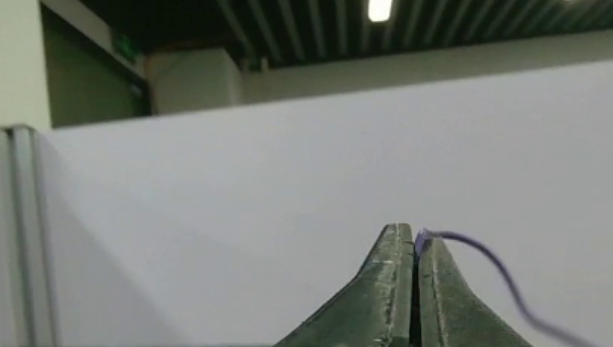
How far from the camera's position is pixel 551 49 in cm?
407.6

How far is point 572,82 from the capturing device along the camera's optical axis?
2.324ft

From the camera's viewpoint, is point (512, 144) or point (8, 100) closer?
point (512, 144)

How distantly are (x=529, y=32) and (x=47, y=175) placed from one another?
3792mm

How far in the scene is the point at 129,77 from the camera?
3.732m

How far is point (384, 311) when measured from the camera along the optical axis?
97 millimetres

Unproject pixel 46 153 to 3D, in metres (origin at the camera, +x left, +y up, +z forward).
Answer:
(0.283, 0.023, 0.781)

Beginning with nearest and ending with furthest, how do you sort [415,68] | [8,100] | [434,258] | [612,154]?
[434,258]
[612,154]
[8,100]
[415,68]

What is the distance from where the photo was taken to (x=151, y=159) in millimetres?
763

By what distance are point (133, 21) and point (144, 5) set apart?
0.190 metres

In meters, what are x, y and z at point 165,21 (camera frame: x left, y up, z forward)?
(0.717, 0.793, 3.569)

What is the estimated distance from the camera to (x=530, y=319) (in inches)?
27.21

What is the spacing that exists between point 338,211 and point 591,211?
0.931 ft

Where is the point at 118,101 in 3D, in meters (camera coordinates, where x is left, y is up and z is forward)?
(0.957, 0.375, 3.609)

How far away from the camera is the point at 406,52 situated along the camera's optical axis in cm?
419.8

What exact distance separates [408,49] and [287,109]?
3.549 meters

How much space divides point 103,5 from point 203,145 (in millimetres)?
2879

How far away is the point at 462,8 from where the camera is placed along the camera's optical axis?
3639 mm

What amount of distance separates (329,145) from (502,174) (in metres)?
0.195

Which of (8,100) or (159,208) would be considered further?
(8,100)

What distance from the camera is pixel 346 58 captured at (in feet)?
13.930

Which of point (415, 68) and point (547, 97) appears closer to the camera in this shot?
point (547, 97)

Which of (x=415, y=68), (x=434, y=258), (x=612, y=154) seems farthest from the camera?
(x=415, y=68)
